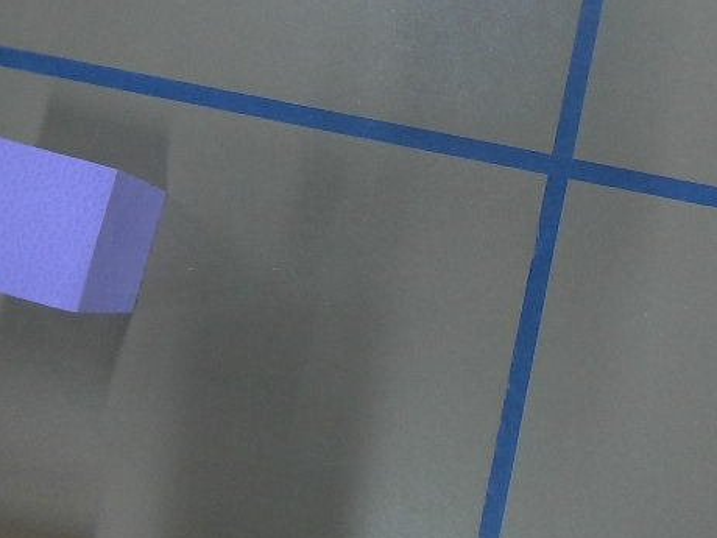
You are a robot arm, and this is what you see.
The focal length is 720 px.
Point to the purple block. Answer 'none' if you can't see it.
47,245
Please compute the straight-line distance between the spot at 480,183 and the spot at 131,208. Use centimetres. A rough figure will do.
16 cm
If I'm looking through this camera, how far away is the spot at 494,264? Use centimetres. A rough figure will do.
34 cm
